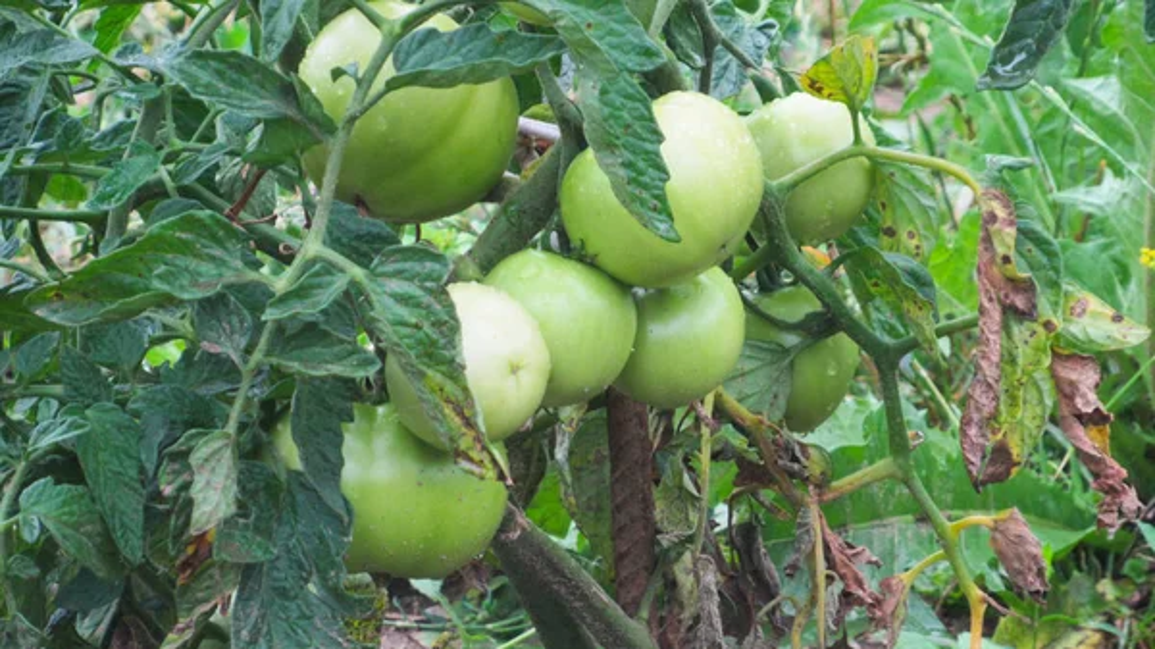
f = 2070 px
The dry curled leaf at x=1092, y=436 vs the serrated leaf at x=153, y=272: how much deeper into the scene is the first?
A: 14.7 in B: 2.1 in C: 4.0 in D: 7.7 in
D
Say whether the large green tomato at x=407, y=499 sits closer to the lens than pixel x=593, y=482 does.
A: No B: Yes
B
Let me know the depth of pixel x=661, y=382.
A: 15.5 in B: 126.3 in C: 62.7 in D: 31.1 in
D
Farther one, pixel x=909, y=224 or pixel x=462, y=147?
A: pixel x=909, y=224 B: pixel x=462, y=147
A
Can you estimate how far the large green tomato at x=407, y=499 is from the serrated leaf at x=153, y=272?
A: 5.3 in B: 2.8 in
A
